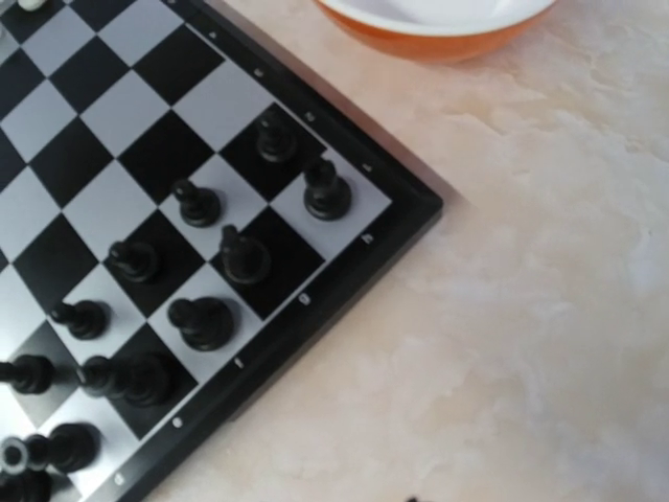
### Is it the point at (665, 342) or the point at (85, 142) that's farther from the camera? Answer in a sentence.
Comparing the point at (85, 142) and the point at (665, 342), the more distant object is the point at (85, 142).

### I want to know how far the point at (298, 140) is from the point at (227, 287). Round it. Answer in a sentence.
The point at (298, 140) and the point at (227, 287) sit about 0.06 metres from each other.

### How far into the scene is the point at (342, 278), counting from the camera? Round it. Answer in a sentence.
From where the picture was taken, the point at (342, 278) is about 0.19 metres away.

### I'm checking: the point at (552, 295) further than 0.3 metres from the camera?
No

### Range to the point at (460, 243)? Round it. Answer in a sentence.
From the lens, the point at (460, 243) is about 0.21 metres away.

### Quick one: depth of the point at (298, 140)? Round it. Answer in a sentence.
By my estimate, the point at (298, 140) is 0.21 metres from the camera.

